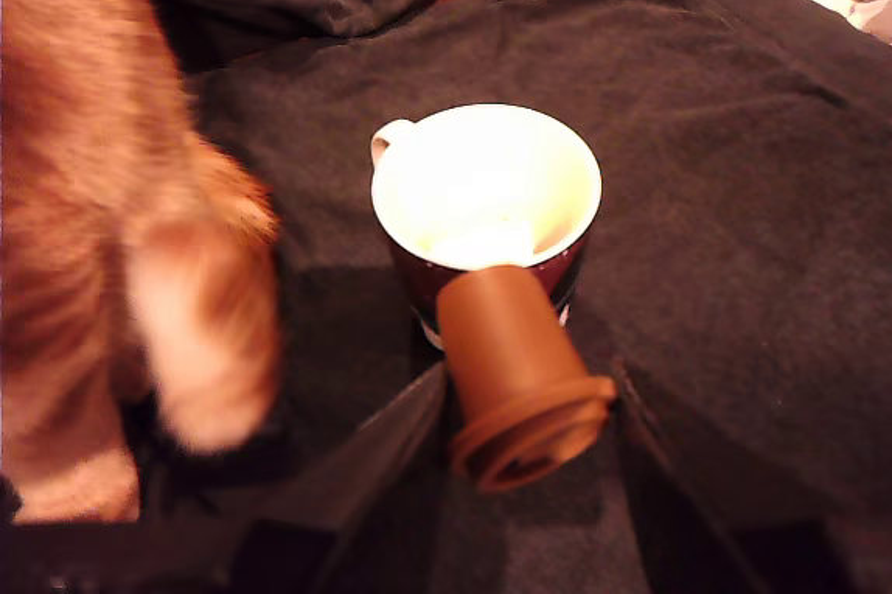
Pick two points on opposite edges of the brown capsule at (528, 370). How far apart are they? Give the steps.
Real size ≈ 3.8 cm
Opposite edges: (518, 267), (539, 478)
Size in pixels = √((539 - 518)² + (478 - 267)²) = 212 px
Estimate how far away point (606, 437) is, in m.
0.270
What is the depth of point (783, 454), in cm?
26.6
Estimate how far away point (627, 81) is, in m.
0.399
